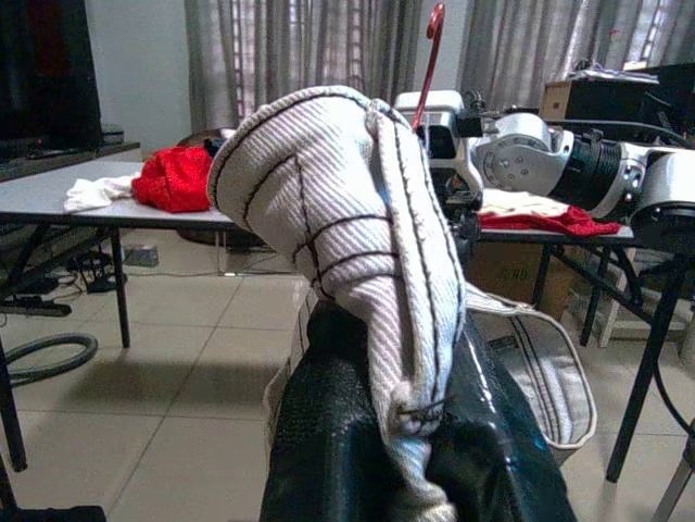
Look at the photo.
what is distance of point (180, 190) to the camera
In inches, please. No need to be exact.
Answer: 35 in
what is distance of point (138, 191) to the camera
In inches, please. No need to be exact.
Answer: 36 in
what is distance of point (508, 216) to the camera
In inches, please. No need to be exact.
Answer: 35 in
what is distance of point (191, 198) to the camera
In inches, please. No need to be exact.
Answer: 35 in
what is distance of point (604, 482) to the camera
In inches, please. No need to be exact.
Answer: 42 in
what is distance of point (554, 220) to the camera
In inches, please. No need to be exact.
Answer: 35 in
